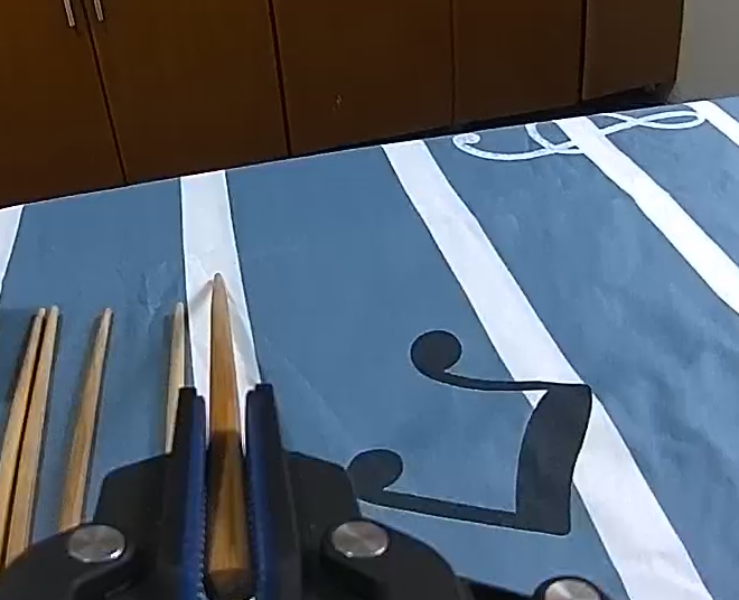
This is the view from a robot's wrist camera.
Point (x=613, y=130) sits 46.2 cm from the camera.
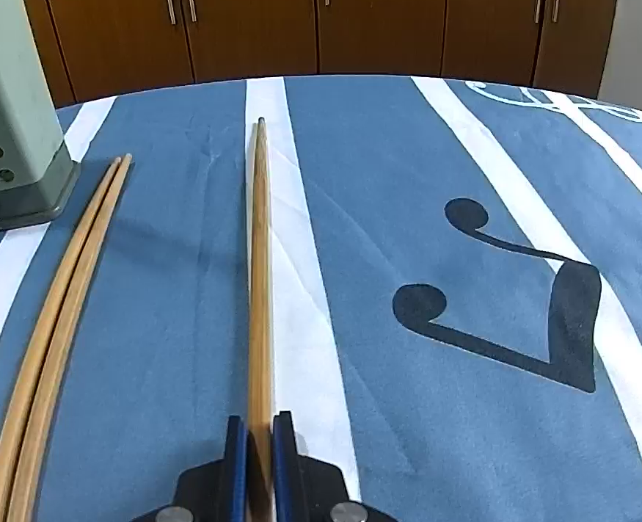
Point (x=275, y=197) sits 21.3 cm from the camera.
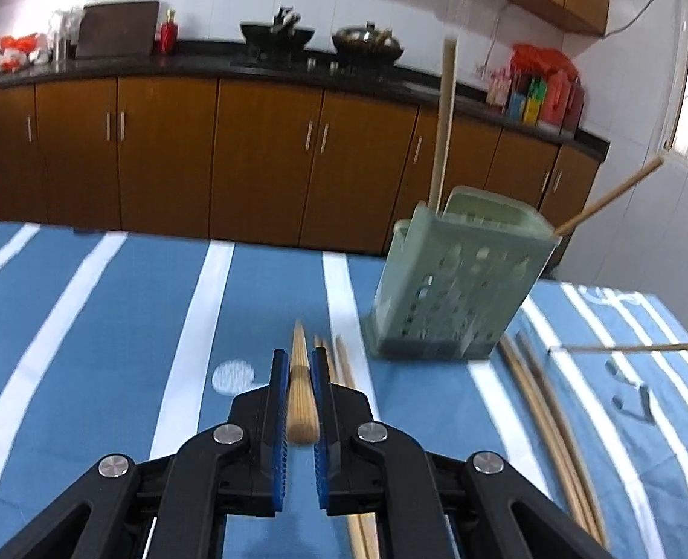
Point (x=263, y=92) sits 117.5 cm from the camera.
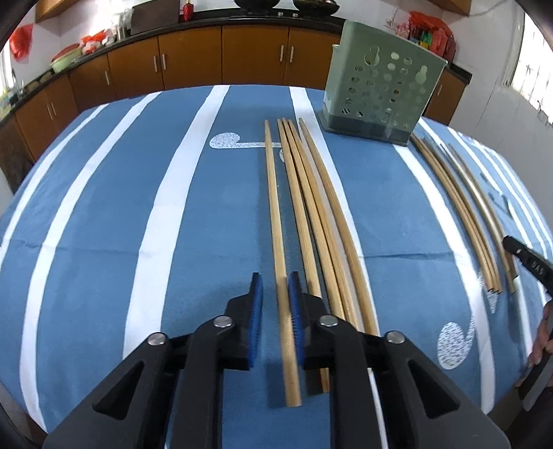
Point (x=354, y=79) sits 19.0 cm from the camera.
